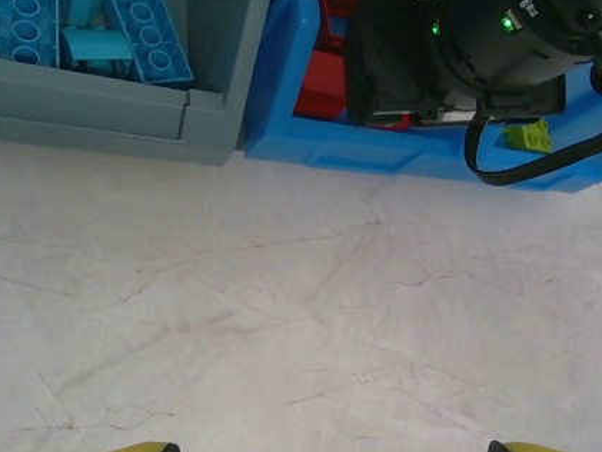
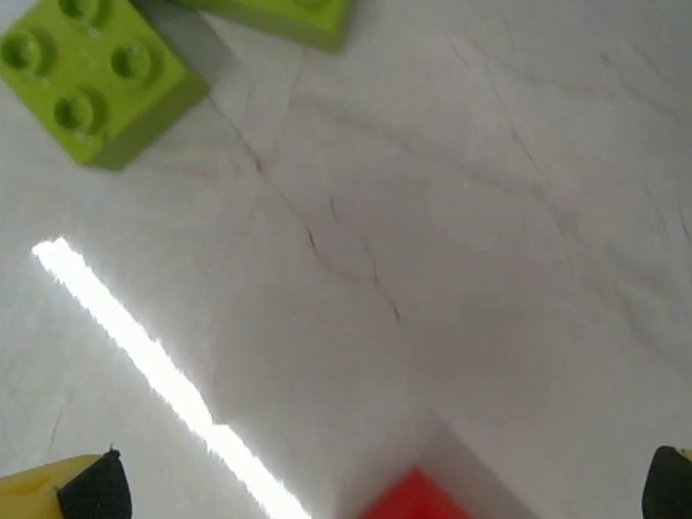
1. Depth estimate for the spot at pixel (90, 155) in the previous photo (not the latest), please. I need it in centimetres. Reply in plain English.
About 33.1 cm from the camera.
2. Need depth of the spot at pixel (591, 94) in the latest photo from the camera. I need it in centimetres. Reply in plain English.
Close to 14.1 cm.
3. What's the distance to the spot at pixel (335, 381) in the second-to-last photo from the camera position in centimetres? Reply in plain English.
I'd estimate 35.0 cm.
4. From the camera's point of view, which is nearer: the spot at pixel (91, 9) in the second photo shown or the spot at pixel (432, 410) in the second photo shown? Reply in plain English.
It's the spot at pixel (91, 9) in the second photo shown.
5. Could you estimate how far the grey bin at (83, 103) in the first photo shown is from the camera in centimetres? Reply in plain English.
It's 27.9 cm away.
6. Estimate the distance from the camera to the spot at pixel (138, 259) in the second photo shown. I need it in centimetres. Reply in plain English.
Around 14.9 cm.
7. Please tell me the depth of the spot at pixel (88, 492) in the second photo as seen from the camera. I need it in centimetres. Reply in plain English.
About 8.3 cm from the camera.
